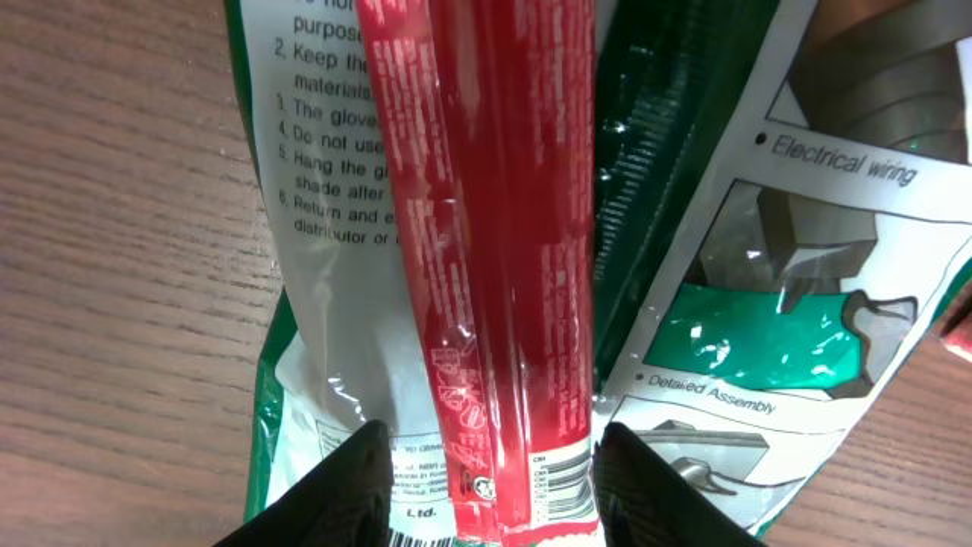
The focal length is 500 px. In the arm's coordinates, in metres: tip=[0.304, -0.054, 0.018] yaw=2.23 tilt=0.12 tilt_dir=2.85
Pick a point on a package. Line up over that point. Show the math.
Package: pixel (811, 251)
Where the gripper would land: (484, 448)
Error right in the picture ≈ 0.050 m
Error up in the picture ≈ 0.042 m
Picture right, in the arm's axes = (cos(yaw), sin(yaw)) = (cos(2.23), sin(2.23)) = (-0.612, 0.790)
Picture up, in the arm's axes = (-sin(yaw), cos(yaw)) = (-0.790, -0.612)
Move = error right · picture right + error up · picture up = 0.050 · (-0.612, 0.790) + 0.042 · (-0.790, -0.612) = (-0.064, 0.014) m
Goal = tip + move = (0.304, -0.054) + (-0.064, 0.014) = (0.240, -0.040) m
Distance to move = √((-0.064)² + 0.014²) = 0.066 m
Lined up before the move (within 0.02 m)? 0.066 ≥ 0.02, so no
